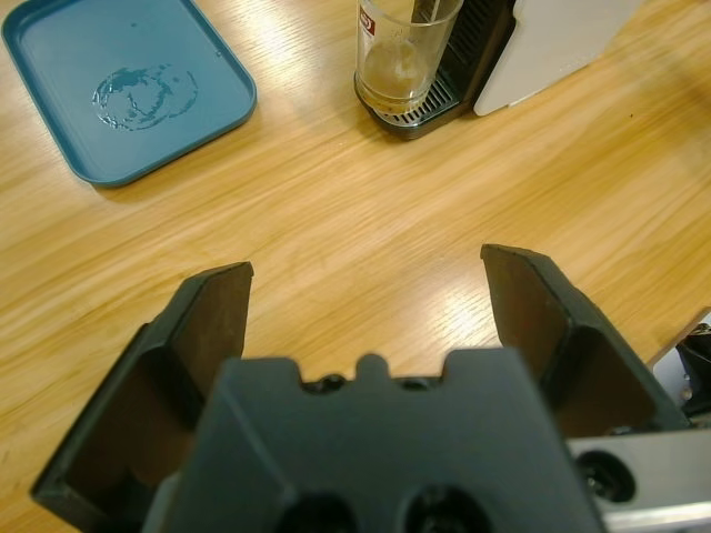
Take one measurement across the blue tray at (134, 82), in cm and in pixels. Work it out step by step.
Physical span: about 17.2 cm
Edges: (40, 112), (209, 23)
Span in the image = sqrt((209 - 40)^2 + (112 - 23)^2) = 191 px
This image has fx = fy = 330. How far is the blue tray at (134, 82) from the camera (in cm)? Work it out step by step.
Depth = focal length * physical span / span in the image = 330 * 17.2 / 191 = 29.7 cm
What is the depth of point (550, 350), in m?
0.08
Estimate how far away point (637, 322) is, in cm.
29.4
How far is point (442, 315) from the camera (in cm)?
27.9
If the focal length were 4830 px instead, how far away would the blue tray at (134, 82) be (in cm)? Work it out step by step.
Depth = focal length * physical span / span in the image = 4830 * 17.2 / 191 = 435.0 cm
